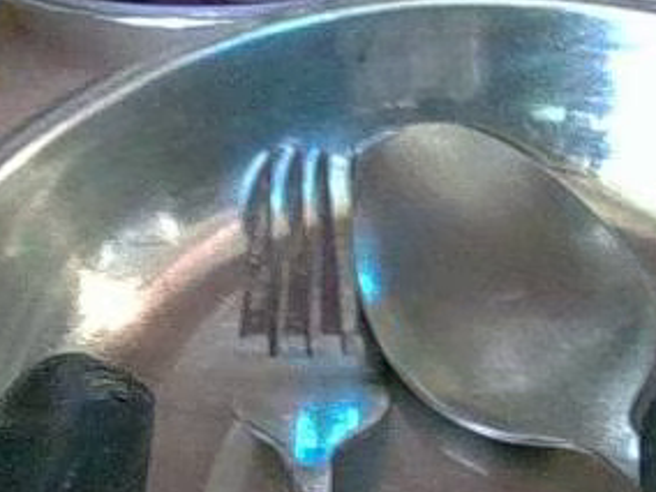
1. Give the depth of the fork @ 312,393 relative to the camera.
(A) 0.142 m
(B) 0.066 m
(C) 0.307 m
A
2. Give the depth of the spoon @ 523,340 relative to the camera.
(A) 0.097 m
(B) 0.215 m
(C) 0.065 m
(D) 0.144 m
D
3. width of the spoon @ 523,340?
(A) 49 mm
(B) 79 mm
A
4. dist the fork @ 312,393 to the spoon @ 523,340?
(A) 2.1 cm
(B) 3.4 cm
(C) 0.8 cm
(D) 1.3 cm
B
